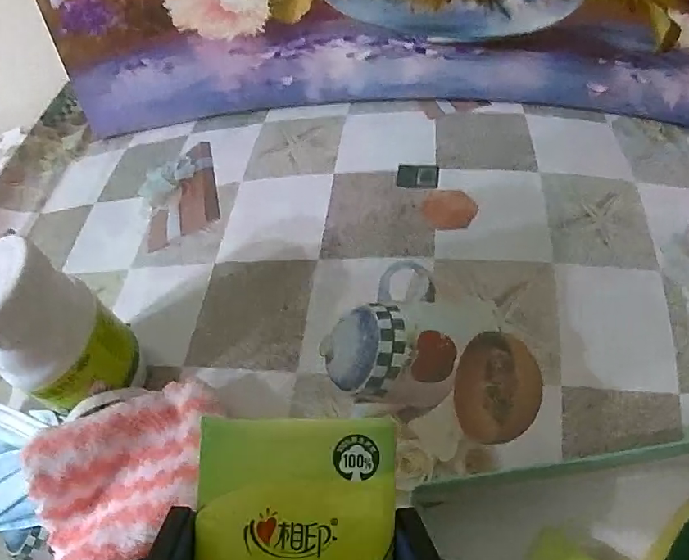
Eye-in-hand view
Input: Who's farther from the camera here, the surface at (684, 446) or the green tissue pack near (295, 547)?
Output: surface at (684, 446)
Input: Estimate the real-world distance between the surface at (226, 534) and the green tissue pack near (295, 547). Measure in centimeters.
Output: 1.5
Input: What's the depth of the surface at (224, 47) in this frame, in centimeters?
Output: 33.3
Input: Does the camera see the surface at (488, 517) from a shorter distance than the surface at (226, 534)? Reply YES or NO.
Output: NO
